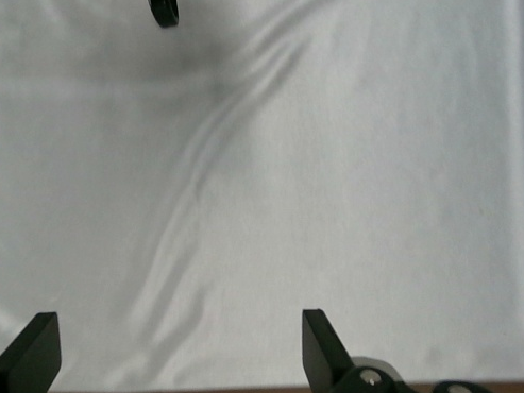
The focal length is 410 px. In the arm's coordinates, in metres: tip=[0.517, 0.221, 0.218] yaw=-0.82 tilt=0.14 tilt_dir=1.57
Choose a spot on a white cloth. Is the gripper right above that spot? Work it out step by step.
White cloth: pixel (325, 143)
Where the gripper would land: (218, 225)
Gap right in the image: about 0.098 m
Gap up in the image: about 0.074 m
Image right, in the arm's axes = (cos(yaw), sin(yaw)) = (cos(-0.82), sin(-0.82)) = (0.682, -0.731)
Image up, in the arm's axes = (-sin(yaw), cos(yaw)) = (0.731, 0.682)
Move = gap right * image right + gap up * image up = 0.098 * (0.682, -0.731) + 0.074 * (0.731, 0.682) = (0.121, -0.021) m
Goal = tip + move = (0.517, 0.221) + (0.121, -0.021) = (0.638, 0.200) m
Length of the move = sqrt(0.121^2 + (-0.021)^2) = 0.123 m
Lined up (within 0.02 m)? 0.123 >= 0.02, so no
